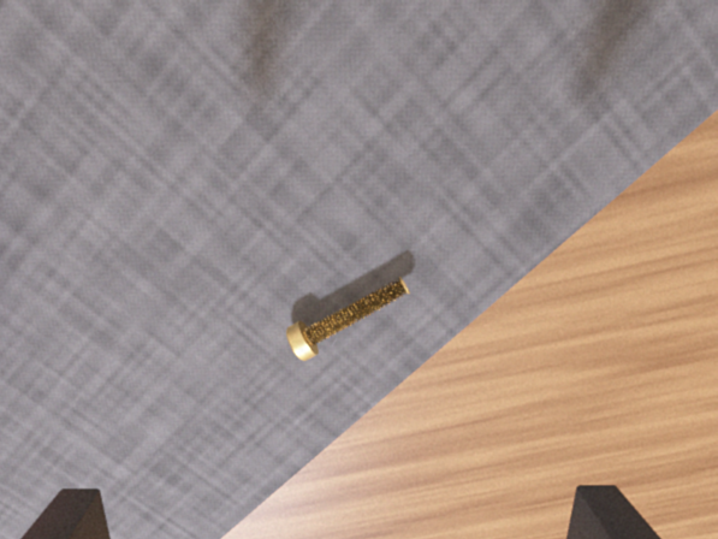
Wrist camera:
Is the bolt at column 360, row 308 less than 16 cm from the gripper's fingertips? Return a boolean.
True
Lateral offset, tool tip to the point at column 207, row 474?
6.0 cm to the left
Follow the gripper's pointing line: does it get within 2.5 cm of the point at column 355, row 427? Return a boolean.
False
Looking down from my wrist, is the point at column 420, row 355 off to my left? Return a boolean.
False
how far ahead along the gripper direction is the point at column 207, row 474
Roughly 10.2 cm
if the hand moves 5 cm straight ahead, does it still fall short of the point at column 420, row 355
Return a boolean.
True
